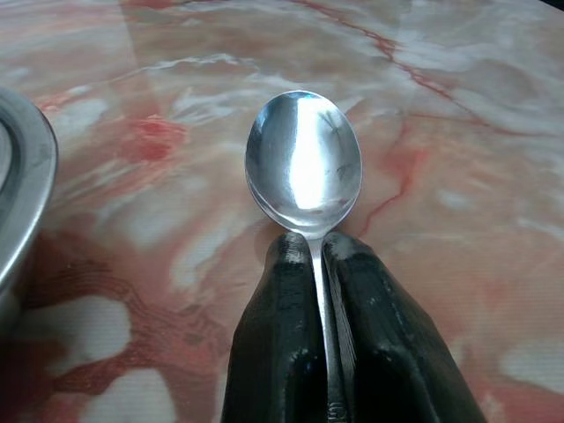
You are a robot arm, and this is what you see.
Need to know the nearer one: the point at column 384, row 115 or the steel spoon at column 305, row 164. the steel spoon at column 305, row 164
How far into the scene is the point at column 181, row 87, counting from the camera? 226 mm
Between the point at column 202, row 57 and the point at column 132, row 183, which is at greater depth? the point at column 202, row 57
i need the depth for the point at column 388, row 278 73 mm
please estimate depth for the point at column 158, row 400 92 mm
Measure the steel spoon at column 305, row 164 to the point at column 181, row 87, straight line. 136 mm
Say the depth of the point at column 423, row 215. 140 mm
